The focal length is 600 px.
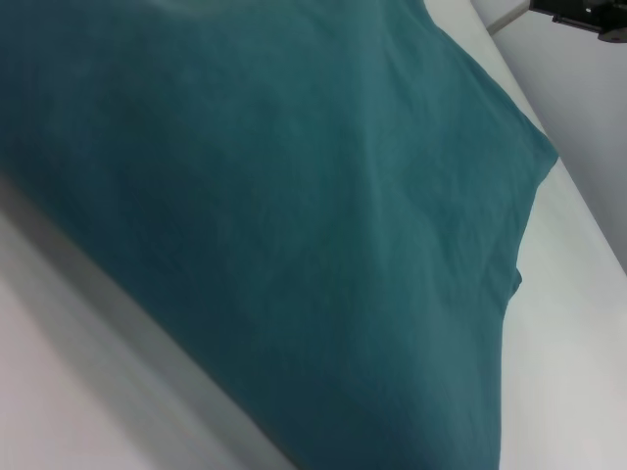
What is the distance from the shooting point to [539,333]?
398 millimetres

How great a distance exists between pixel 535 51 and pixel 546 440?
0.494m

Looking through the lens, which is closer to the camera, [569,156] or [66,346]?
[66,346]

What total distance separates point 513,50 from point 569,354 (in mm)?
407

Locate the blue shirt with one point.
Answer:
(294,225)

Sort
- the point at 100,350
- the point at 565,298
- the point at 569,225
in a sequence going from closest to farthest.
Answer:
1. the point at 100,350
2. the point at 565,298
3. the point at 569,225

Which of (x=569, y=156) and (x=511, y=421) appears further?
(x=569, y=156)

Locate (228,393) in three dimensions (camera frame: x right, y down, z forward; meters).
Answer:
(-0.024, 0.048, 0.185)

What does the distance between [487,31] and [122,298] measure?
63.5 centimetres

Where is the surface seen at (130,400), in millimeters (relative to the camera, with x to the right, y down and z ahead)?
(-47, 44, 162)

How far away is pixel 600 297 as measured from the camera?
543 millimetres

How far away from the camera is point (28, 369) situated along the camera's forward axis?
146 millimetres

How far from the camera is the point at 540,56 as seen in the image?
684 mm

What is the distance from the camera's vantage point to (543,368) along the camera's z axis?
0.378 meters

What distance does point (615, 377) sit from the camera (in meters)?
0.474

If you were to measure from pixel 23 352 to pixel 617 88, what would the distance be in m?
0.681

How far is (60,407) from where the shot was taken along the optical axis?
0.147m

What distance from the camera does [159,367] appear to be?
173mm
